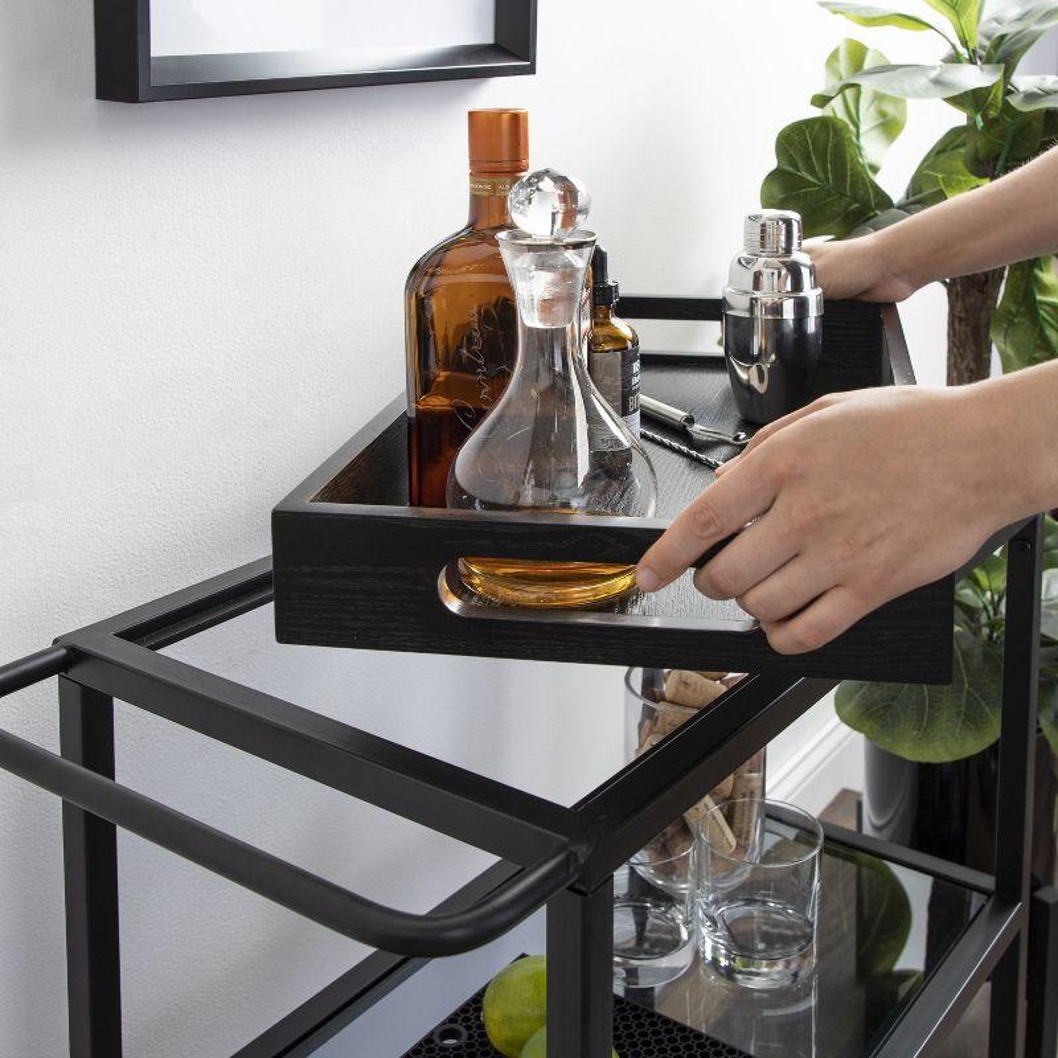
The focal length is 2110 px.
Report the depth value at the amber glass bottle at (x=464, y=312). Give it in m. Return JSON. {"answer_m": 1.44}
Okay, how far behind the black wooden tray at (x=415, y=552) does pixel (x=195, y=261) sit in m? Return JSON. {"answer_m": 0.27}
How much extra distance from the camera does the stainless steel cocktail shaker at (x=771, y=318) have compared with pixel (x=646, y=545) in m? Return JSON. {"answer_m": 0.34}
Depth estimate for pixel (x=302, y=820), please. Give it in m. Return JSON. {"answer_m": 1.80}
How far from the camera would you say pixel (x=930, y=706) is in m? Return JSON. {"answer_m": 2.15}
